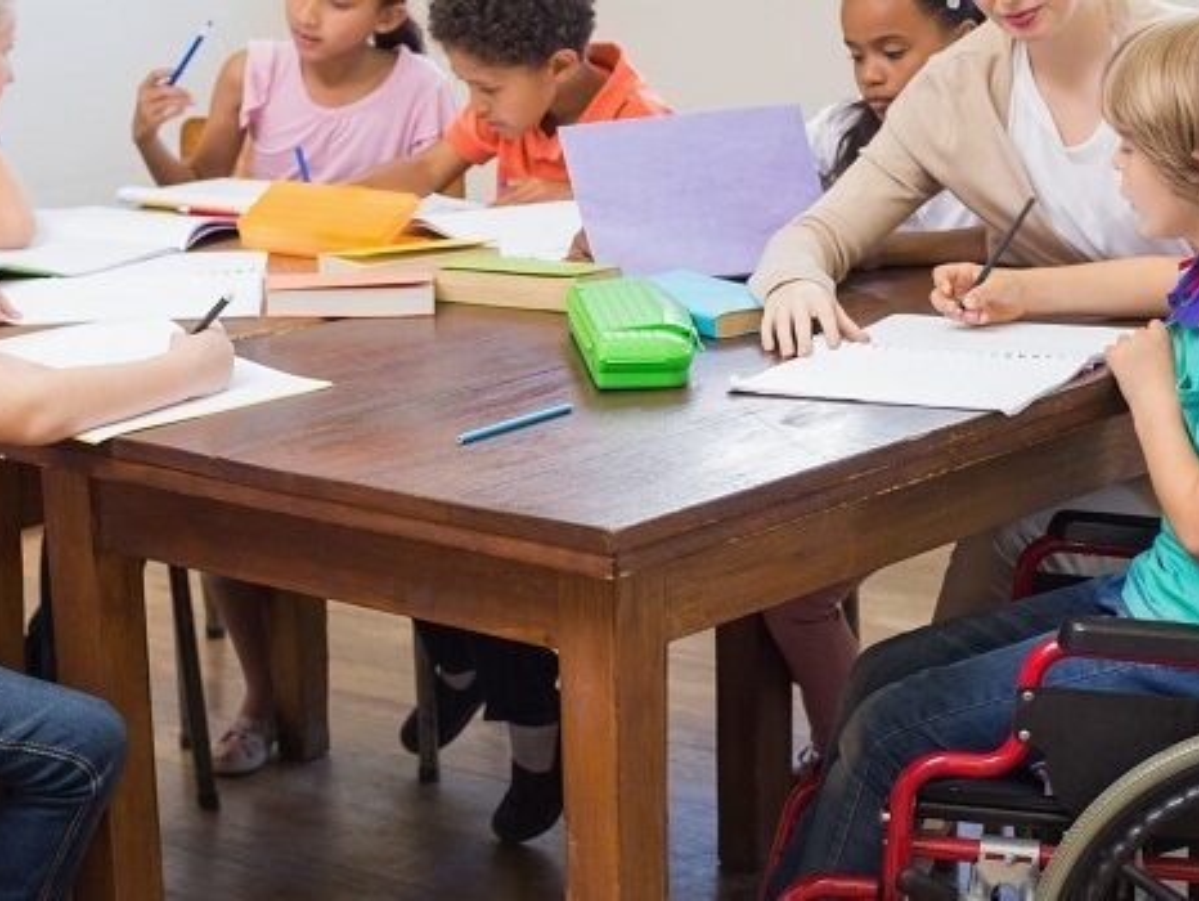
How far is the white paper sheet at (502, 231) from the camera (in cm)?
299.6
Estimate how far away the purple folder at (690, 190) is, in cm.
270.9
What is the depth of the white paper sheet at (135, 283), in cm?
260.7
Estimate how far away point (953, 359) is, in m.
2.197
